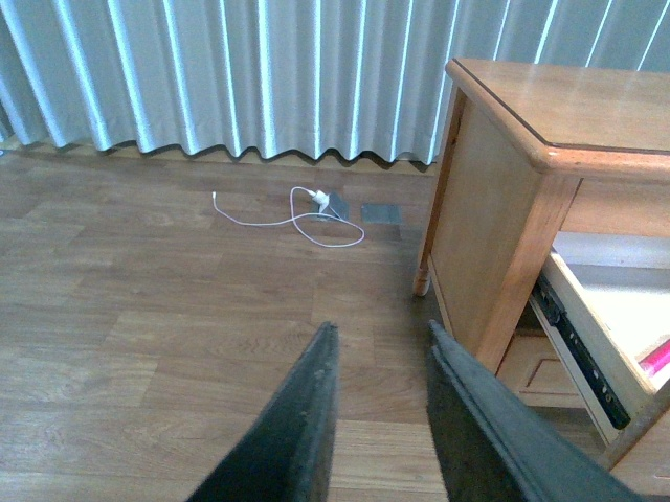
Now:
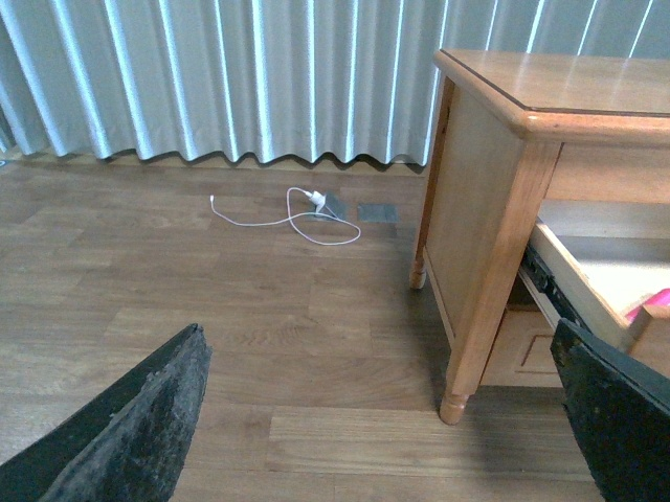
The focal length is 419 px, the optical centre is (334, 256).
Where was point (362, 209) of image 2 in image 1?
[366, 210]
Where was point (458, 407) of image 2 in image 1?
hidden
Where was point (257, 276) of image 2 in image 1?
[259, 279]
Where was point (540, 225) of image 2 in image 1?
[554, 256]
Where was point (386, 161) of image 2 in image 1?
[391, 159]
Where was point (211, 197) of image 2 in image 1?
[214, 193]
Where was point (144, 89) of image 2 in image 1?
[146, 81]
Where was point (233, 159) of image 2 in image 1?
[236, 153]
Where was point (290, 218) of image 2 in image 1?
[293, 218]
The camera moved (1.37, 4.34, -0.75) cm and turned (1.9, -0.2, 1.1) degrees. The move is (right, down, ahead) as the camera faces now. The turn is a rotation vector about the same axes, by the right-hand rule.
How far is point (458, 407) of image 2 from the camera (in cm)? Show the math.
In image 1: hidden, so can't triangulate
Depth by eye ≈ 65.9 cm
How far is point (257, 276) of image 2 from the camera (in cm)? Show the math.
In image 1: (259, 279)
Lens distortion: small
Without the rotation = (259, 279) rotated by (-1.9, 0.2, -1.1) degrees = (261, 294)
Shift in y = 294 - 276 = 18 px
Pixels from centre = 294 - 256 = 38 px
Depth = (focal length × move down - pixels from centre × move ahead) / shift = (419 × 4.34 - 38 × (-0.75)) / 18 = (1818.46 - (-28.5)) / 18 = 1846.96 / 18 = 102.6 cm
